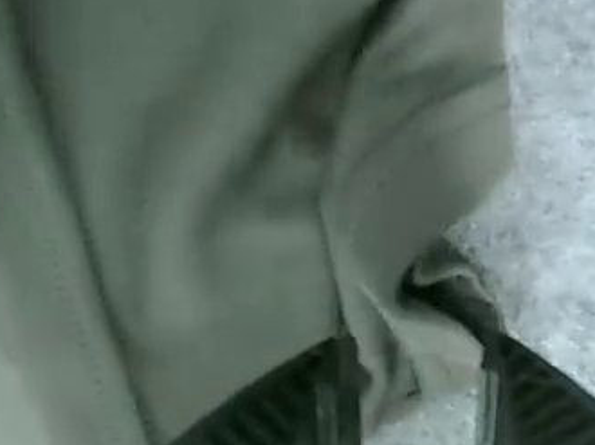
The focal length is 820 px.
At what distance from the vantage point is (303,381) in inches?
4.88

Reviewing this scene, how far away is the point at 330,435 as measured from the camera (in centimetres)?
12.3

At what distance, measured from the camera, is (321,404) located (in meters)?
0.122

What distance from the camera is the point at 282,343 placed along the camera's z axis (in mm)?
155

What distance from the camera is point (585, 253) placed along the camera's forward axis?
0.151 meters

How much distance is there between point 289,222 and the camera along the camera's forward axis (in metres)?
0.145

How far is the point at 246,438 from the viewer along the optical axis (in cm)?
11.0

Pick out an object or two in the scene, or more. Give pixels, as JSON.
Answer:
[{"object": "olive shirt", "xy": [192, 96]}]

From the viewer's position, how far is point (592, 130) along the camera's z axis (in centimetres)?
13.7
